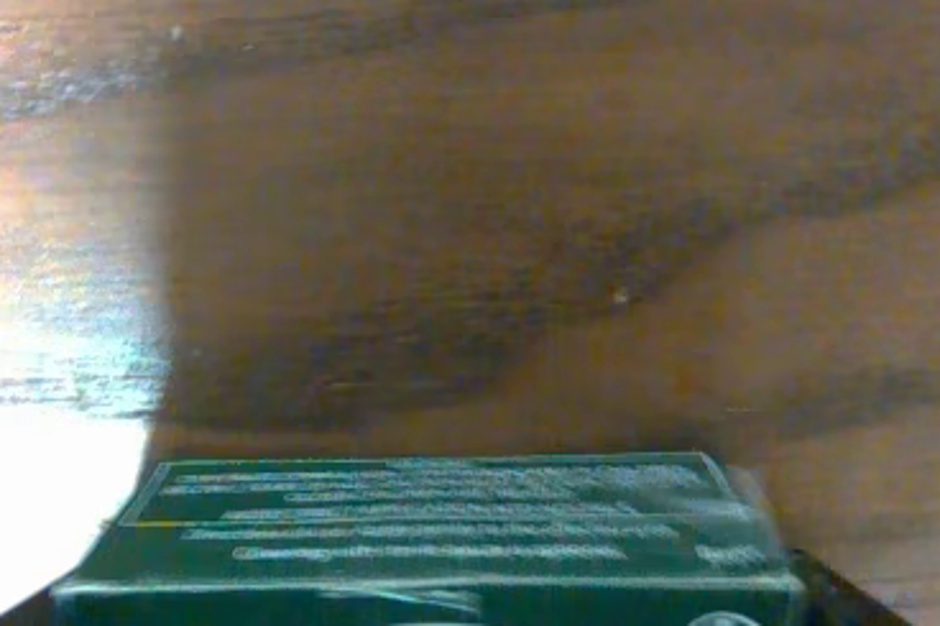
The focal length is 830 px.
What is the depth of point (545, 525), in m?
0.077
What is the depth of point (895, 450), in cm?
9.2
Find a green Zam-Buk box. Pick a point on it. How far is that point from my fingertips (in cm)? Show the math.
Where the fingertips would meet: pixel (453, 615), depth ≈ 9.5 cm
Green Zam-Buk box: pixel (402, 617), depth ≈ 6.9 cm
Ahead = object depth − fingertip depth = 6.9 − 9.5 = -2.6 cm
Right of the fingertips ≈ -0.4 cm
Down from the fingertips ≈ -0.9 cm
Total distance = √(ahead² + right² + down²) = √((-2.6)² + (-0.4)² + (-0.9)²) = 2.8 cm
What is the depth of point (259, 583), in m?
0.069
